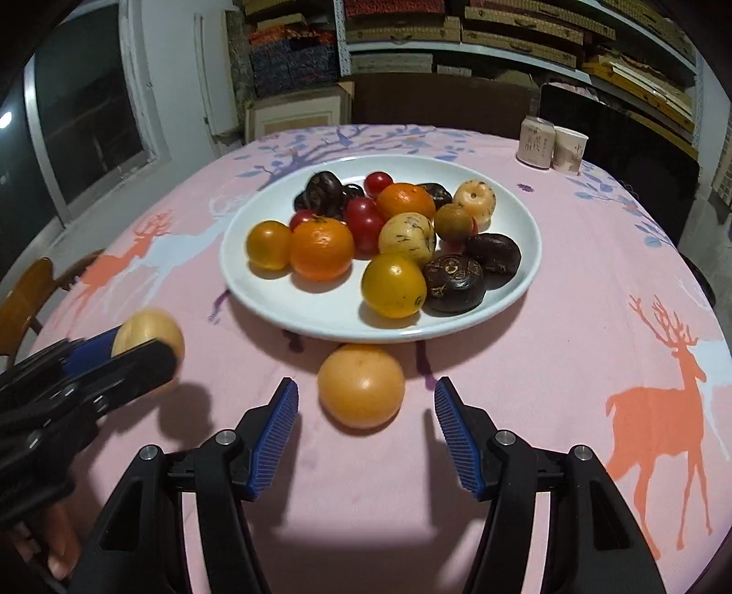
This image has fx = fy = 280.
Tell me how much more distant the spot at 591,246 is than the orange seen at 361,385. 10.4 cm.
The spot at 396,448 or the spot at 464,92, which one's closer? The spot at 396,448.
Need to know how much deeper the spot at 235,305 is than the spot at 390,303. 4.7 cm.
